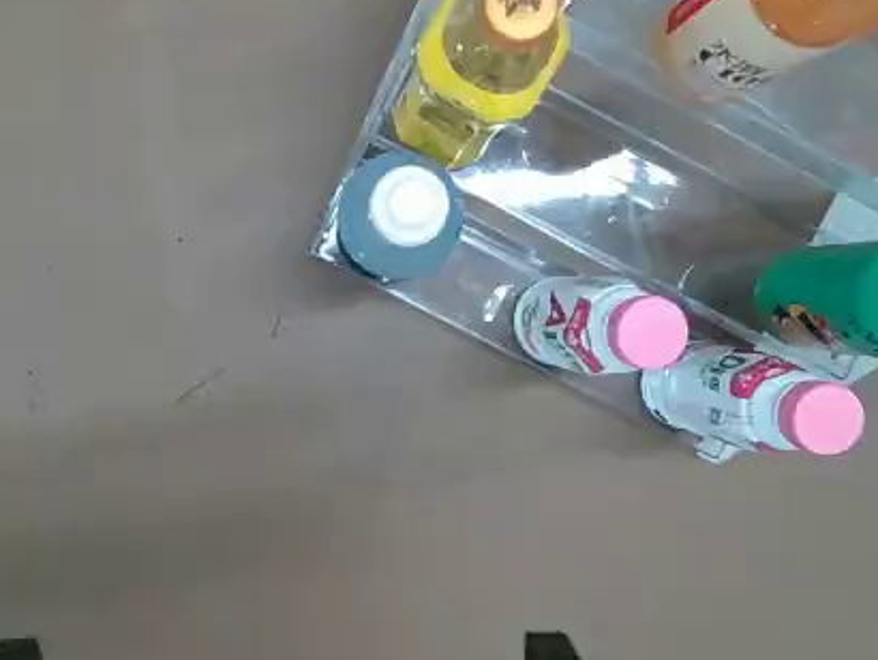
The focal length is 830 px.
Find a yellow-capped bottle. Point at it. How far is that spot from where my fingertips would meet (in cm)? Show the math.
Where the fingertips would meet: at (291, 641), depth ≈ 15.6 cm
Yellow-capped bottle: at (493, 46), depth ≈ 33.1 cm
Ahead = object depth − fingertip depth = 33.1 − 15.6 = 17.5 cm
Right of the fingertips ≈ 7.1 cm
Down from the fingertips ≈ -17.7 cm
Distance = √(ahead² + right² + down²) = √(17.5² + 7.1² + (-17.7)²) = 25.9 cm
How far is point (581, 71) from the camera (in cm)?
46.0
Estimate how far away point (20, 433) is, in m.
0.639
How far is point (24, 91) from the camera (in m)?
0.622
